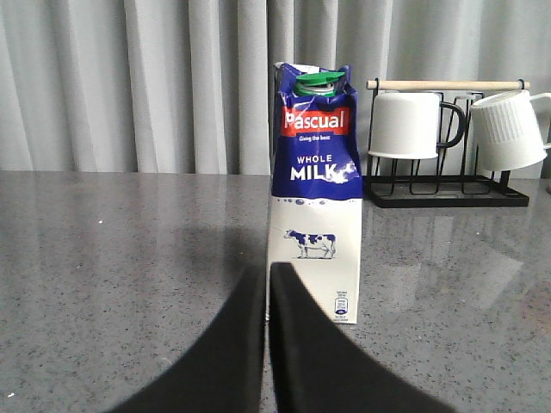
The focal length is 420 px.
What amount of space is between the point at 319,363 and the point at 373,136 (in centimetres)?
57.5

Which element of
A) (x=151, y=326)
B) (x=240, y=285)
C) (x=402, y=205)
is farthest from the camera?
(x=402, y=205)

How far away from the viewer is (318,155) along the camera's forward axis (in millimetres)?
304

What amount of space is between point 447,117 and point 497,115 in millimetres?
68

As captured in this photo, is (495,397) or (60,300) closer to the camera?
(495,397)

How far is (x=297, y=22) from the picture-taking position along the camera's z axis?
29.22 inches

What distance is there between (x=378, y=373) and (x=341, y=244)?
10.09 inches

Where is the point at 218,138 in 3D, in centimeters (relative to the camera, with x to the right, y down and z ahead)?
(-10.7, -9.1, 77.9)

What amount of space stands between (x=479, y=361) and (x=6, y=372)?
32.6 centimetres

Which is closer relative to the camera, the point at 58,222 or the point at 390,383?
the point at 390,383

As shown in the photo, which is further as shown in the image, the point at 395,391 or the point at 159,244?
the point at 159,244

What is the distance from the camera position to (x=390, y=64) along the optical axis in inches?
30.59

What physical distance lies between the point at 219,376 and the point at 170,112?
75.9 cm

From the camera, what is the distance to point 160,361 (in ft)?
0.968

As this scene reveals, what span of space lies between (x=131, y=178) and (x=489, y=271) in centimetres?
57.7

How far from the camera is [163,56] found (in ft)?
2.481

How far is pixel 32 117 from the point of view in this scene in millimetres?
775

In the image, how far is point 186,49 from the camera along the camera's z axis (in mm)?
757

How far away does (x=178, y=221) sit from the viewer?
1.808 ft

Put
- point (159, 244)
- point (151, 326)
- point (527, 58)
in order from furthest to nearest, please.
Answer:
point (527, 58) → point (159, 244) → point (151, 326)

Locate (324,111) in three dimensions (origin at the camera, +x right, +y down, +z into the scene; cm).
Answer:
(3.4, -5.4, 30.2)

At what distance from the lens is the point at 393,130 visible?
1.920 ft

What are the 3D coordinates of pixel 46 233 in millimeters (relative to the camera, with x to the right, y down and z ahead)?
(-276, 55, 510)
